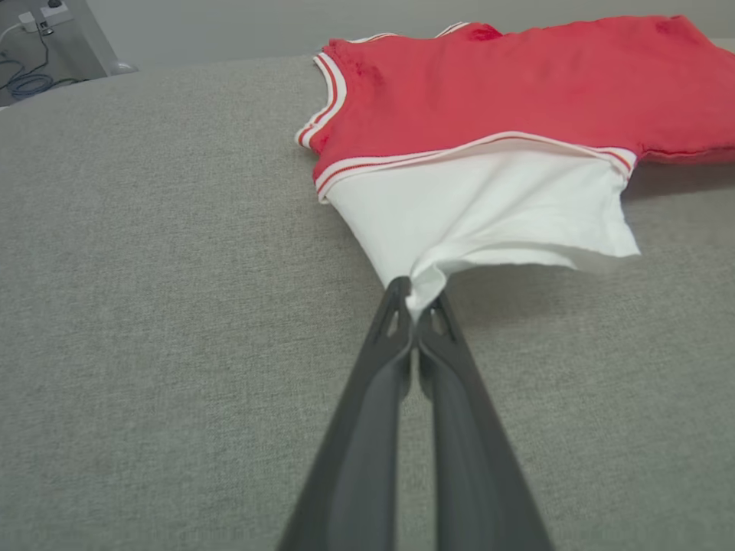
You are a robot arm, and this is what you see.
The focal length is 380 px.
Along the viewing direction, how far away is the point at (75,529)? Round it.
The camera is 0.16 metres from the point at (75,529).
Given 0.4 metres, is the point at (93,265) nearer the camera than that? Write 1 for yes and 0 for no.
1
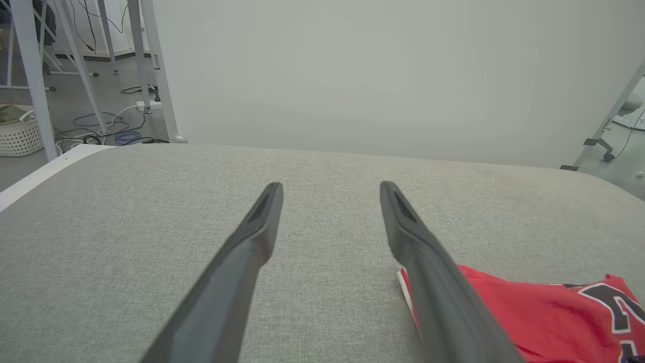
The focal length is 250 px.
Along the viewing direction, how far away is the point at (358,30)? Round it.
The camera is 0.55 metres from the point at (358,30).
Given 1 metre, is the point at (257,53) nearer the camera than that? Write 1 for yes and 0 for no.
1
